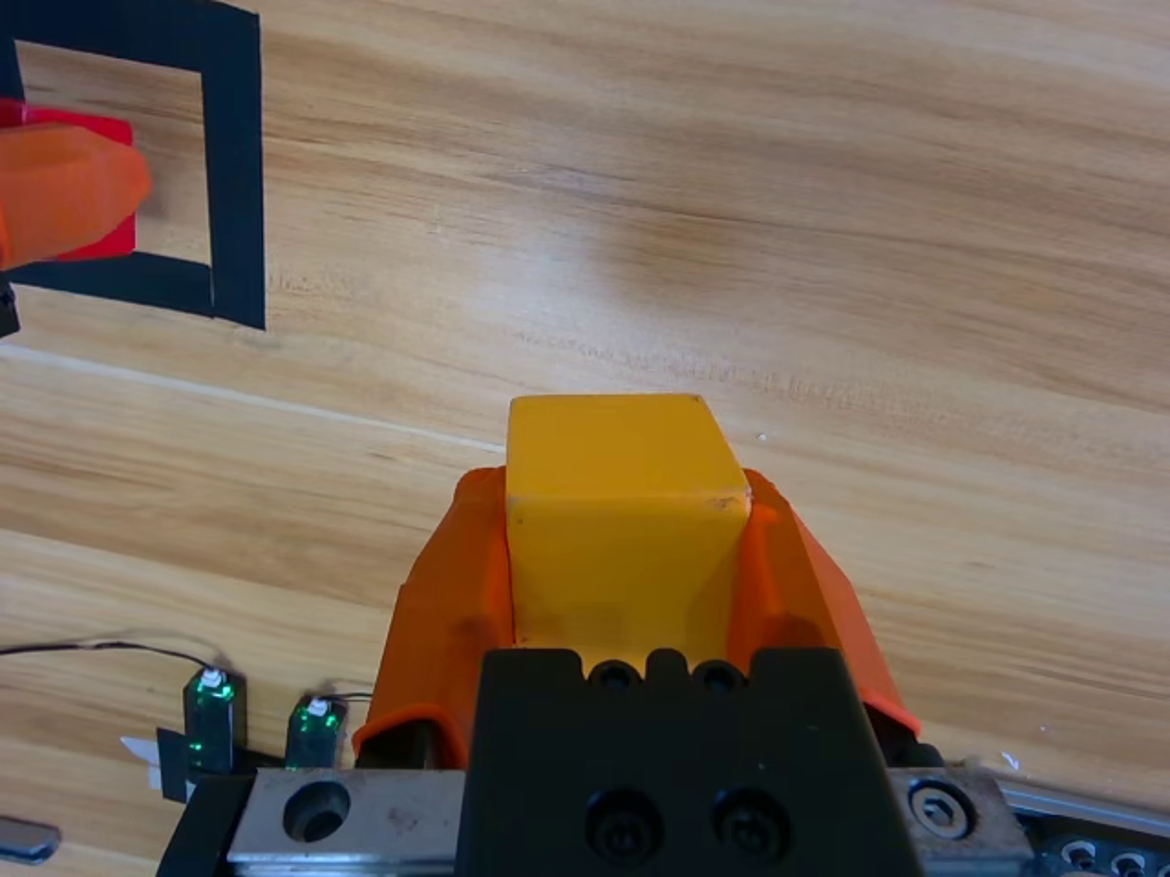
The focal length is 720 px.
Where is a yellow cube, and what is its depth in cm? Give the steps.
Location: (627, 485)
Edge pixels: (509, 532), (739, 532)
Size in the image = 739 - 509 = 230 px
True size ~ 3.9 cm
Depth = focal length * true size / size in the image = 720 * 3.9 / 230 = 12.2 cm
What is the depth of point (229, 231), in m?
0.25
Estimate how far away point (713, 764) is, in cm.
6.9
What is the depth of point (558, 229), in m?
0.24
